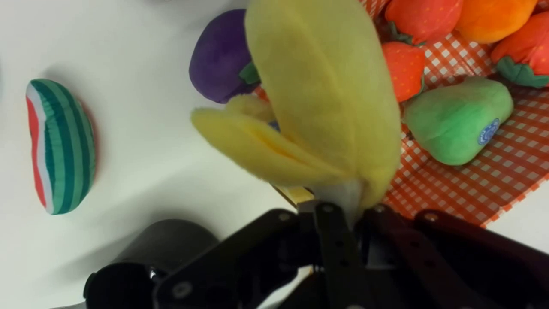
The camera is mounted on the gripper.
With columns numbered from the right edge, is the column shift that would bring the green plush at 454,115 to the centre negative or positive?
positive
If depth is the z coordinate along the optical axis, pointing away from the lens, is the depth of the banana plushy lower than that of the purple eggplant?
yes
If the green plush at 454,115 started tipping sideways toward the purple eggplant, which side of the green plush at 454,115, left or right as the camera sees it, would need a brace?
left
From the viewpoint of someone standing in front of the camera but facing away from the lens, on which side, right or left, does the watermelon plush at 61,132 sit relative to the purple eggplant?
left
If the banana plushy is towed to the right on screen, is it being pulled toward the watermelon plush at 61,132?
no
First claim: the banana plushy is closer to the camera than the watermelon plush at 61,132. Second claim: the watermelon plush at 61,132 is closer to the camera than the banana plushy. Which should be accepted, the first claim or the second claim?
the first claim
